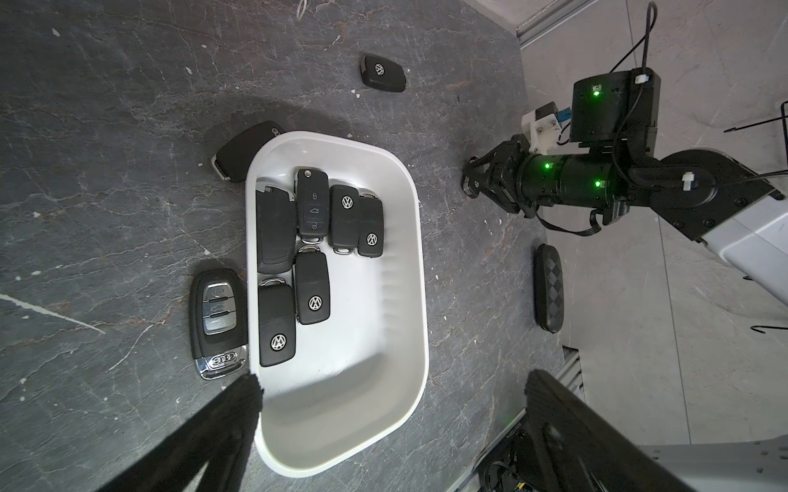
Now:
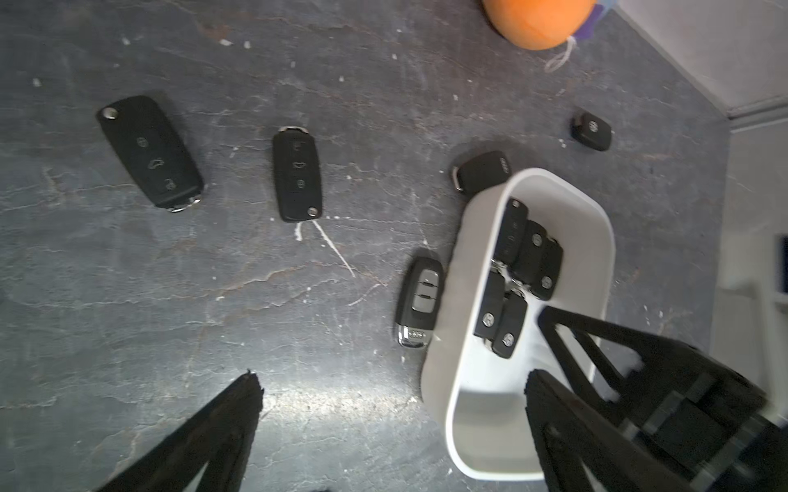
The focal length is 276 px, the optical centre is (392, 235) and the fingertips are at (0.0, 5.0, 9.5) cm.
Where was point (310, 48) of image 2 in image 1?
out of view
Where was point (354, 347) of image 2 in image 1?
[141, 412]
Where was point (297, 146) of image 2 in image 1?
out of view
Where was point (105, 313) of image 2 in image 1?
out of view
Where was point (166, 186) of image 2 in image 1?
out of view
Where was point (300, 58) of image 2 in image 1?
out of view
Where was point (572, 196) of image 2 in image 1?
[353, 149]
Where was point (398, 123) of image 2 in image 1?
[102, 122]
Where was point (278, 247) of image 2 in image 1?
out of view
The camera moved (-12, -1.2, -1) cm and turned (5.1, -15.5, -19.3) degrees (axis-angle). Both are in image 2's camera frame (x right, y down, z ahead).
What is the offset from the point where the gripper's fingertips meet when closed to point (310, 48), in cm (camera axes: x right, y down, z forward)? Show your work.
In image 1: out of view, so can't triangulate
Estimated depth ≈ 23.0 cm
Right of the camera ≈ -6.9 cm
Down from the camera ≈ -14.6 cm
Offset = (right, down, depth) - fingertips = (-6.9, -14.6, 23.0) - (0.0, 5.0, 9.5) = (-6.9, -19.6, 13.5) cm
Would closing now pinch that exact spot? no
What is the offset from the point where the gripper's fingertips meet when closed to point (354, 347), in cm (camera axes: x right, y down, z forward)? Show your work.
In image 1: (141, 412)
Lens distortion: small
With the camera's turn undone = (141, 412) rotated by (-5.1, 15.5, 19.3) degrees = (207, 339)
Shift in x = 207 - 354 = -147 px
Pixels from centre = 207 - 392 = -185 px
Depth = (focal length · move right - pixels from centre · move ahead) / shift = (276 · (-12) - (-185) · (-1)) / (-147) = (-3312 - 185) / (-147) = -3497 / (-147) = 23.8 cm
Right of the camera ≈ -3.3 cm
Down from the camera ≈ 9.1 cm
Offset = (right, down, depth) - fingertips = (-3.3, 9.1, 23.8) - (0.0, 5.0, 9.5) = (-3.3, 4.1, 14.3) cm
Would closing now pinch that exact spot? no
